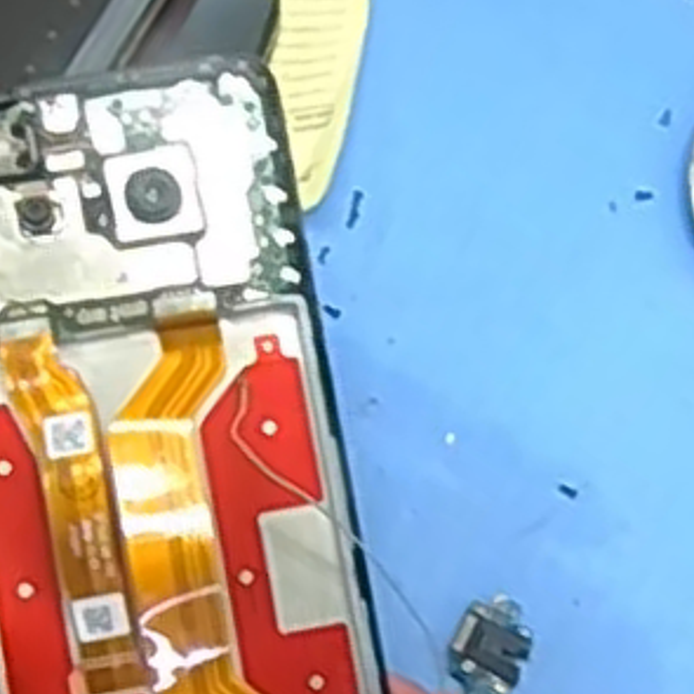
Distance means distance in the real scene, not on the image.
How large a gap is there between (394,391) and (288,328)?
0.179 feet

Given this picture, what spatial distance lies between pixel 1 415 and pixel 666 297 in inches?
6.04

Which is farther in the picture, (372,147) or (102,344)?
(372,147)

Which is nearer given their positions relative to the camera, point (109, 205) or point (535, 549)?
point (109, 205)

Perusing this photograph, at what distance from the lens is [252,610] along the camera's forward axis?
268 millimetres

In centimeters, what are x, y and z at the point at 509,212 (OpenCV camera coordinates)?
(3.9, -3.2, 34.0)

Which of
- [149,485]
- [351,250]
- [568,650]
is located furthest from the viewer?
[351,250]

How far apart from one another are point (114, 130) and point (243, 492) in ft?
0.238

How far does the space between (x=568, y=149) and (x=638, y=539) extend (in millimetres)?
97

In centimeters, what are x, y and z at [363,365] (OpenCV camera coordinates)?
(0.4, 0.4, 32.7)

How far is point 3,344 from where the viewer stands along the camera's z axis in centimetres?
26.8

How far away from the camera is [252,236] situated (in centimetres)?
27.4

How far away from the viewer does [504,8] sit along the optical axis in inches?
14.15

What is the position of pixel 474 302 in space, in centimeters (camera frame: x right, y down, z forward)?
(3.0, -1.0, 33.3)

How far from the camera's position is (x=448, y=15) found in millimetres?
357

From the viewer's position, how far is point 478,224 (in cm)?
33.9

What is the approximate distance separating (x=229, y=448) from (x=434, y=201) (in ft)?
0.321

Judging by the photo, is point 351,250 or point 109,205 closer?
point 109,205

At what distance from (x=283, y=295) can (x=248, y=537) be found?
47mm

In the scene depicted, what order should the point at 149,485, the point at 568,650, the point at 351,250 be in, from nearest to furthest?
the point at 149,485
the point at 568,650
the point at 351,250

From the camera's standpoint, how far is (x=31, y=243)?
27.0 cm

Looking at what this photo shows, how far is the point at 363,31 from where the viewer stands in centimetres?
35.3

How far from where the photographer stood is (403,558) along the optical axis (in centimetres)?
31.0
